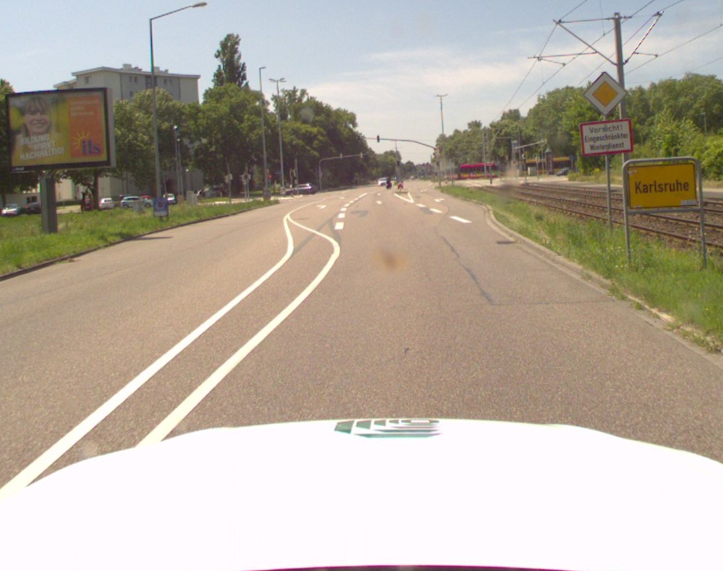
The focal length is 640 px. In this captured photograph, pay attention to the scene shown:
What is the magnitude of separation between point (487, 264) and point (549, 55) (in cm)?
1602

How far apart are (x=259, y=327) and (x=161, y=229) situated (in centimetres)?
2151

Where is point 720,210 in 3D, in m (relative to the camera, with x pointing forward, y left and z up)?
(18.68, -10.67, 2.21)

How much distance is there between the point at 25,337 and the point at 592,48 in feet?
72.8

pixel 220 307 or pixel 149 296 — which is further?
pixel 149 296

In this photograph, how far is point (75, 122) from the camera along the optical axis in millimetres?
22653

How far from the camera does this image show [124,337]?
6.66m

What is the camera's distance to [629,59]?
2307 cm

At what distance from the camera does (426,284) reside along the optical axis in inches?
366

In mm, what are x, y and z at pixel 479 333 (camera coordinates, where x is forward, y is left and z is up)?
(6280, -1137, -429)

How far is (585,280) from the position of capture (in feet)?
29.7

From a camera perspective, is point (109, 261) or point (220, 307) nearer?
point (220, 307)

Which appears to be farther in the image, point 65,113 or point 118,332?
point 65,113

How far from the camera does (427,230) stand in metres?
18.3

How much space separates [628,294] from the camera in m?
7.61

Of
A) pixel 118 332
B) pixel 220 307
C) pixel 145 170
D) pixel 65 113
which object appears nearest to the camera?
pixel 118 332

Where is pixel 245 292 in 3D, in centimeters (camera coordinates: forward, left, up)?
(916, 160, -5)

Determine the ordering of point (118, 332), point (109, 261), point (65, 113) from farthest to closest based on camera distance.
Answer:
point (65, 113) > point (109, 261) > point (118, 332)

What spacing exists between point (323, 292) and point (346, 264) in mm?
2837

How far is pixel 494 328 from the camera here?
21.1ft

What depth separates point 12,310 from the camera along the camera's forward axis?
9.14 m

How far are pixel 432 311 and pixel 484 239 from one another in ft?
26.7

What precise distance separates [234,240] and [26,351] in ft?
40.7
